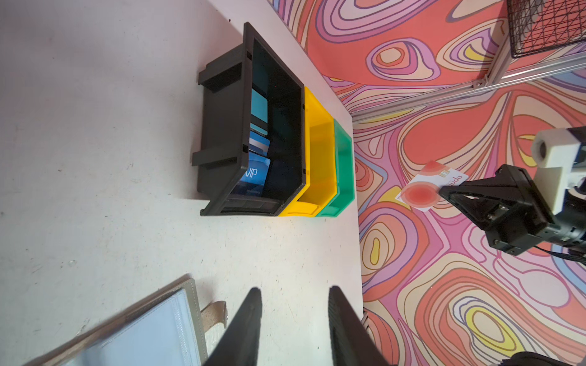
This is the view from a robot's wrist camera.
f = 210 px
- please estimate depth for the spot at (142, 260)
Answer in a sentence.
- The depth of the spot at (142, 260) is 18.3 cm.
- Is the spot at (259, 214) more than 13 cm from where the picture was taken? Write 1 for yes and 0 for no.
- 1
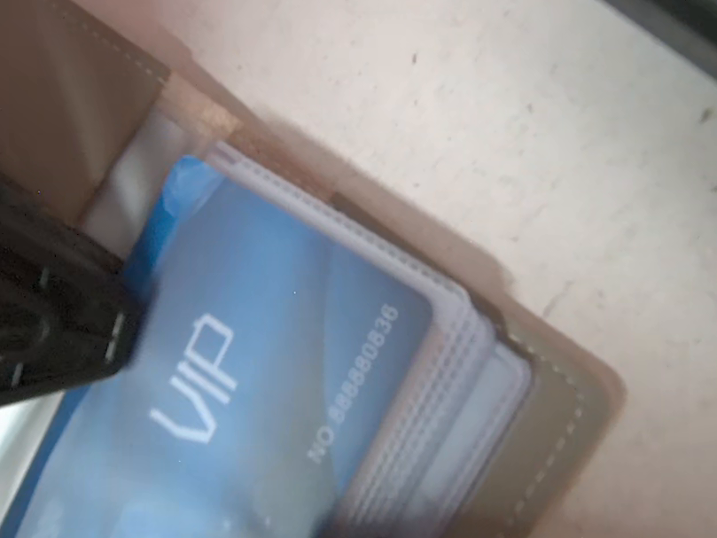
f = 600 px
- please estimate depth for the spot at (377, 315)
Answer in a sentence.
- The depth of the spot at (377, 315) is 9.8 cm.
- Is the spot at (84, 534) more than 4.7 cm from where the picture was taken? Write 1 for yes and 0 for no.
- 1
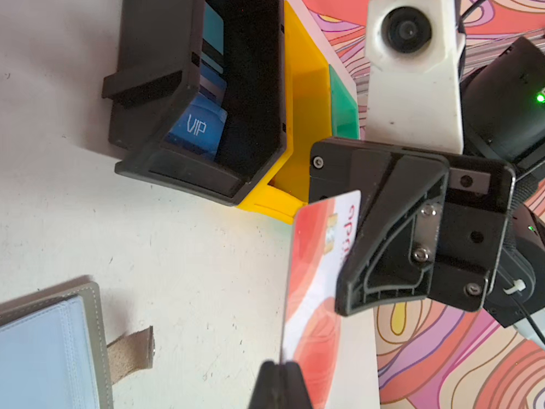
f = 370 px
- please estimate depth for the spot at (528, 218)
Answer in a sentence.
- The depth of the spot at (528, 218) is 26.2 cm.
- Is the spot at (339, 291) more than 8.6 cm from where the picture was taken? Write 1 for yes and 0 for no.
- 1
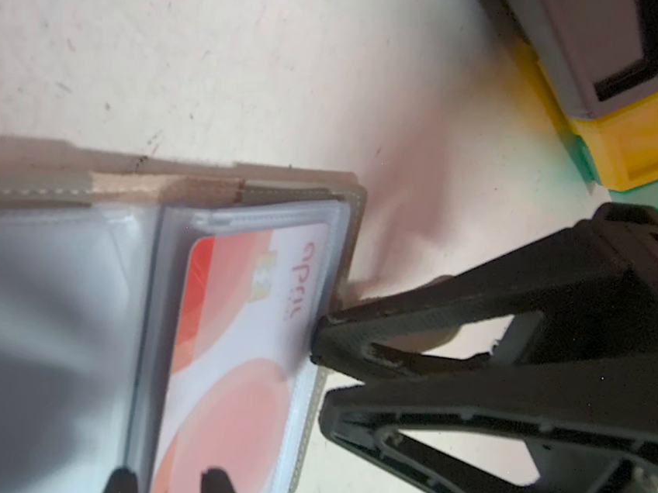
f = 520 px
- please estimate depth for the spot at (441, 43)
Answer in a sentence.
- The depth of the spot at (441, 43) is 18.7 cm.
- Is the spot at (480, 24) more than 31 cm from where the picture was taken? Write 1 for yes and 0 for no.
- 0
